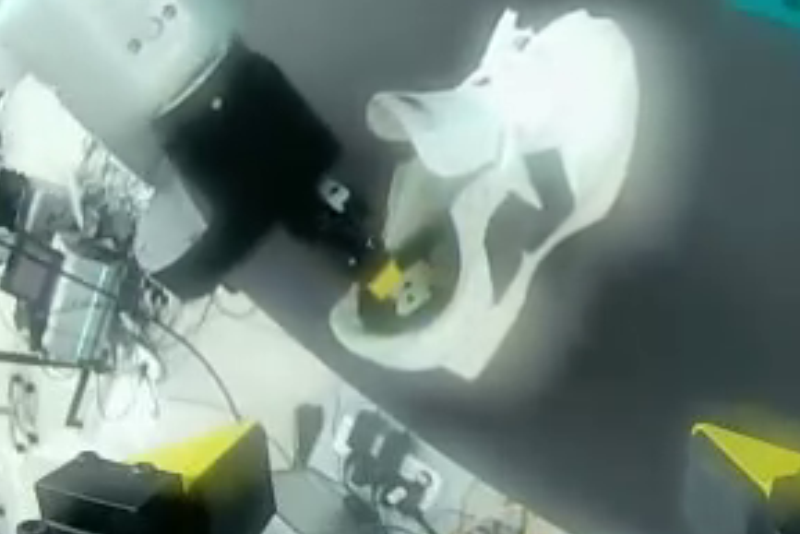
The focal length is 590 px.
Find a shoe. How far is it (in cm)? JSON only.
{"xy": [519, 159], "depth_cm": 35.8}
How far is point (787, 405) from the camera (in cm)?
33.1
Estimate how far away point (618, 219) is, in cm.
41.0
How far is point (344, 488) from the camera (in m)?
1.17
